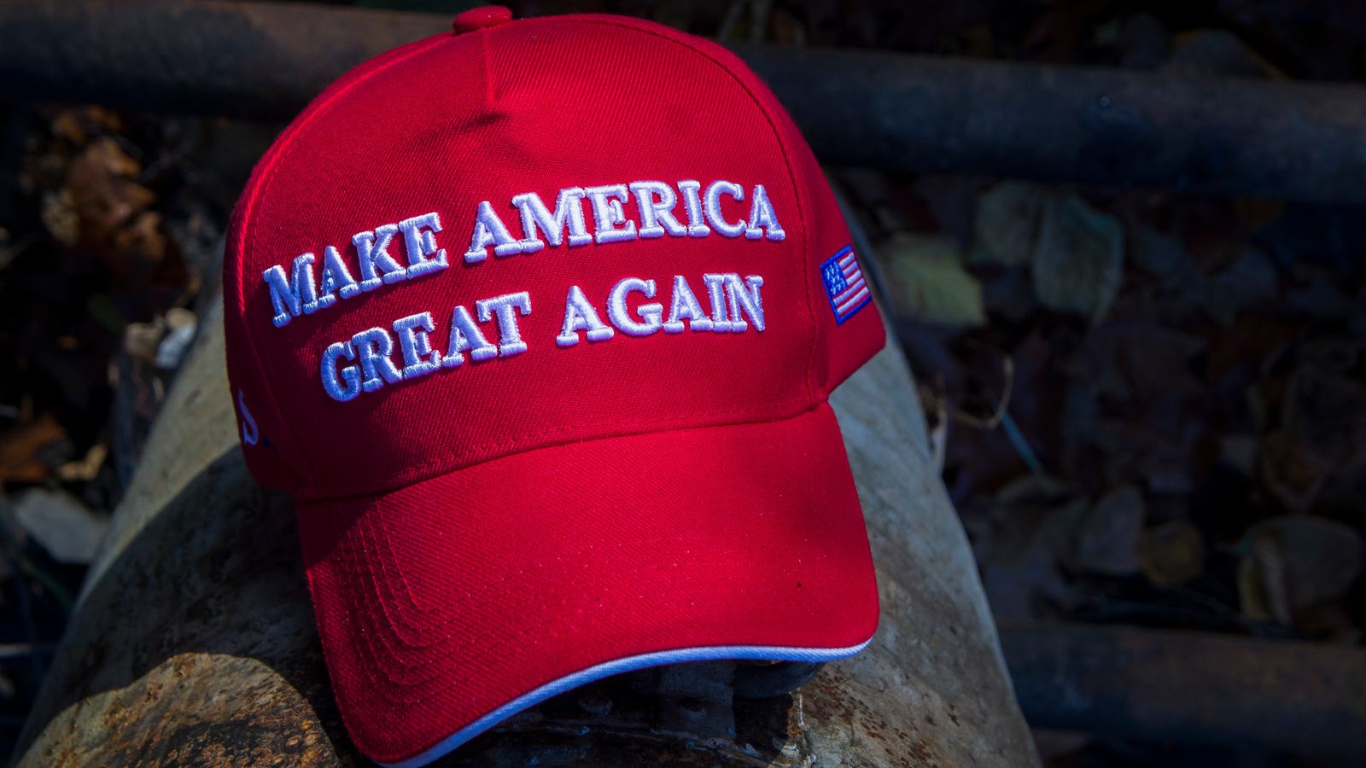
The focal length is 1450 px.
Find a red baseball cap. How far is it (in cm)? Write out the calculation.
Location: (552, 369)
Endpoints: (509, 14), (580, 681)
Size in pixels = sqrt((580 - 509)^2 + (681 - 14)^2) = 671 px
Actual size: about 20.3 cm
Depth = focal length * actual size / size in pixels = 1450 * 20.3 / 671 = 43.9 cm
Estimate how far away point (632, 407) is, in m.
0.435
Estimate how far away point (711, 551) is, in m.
0.424
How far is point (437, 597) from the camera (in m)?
0.424
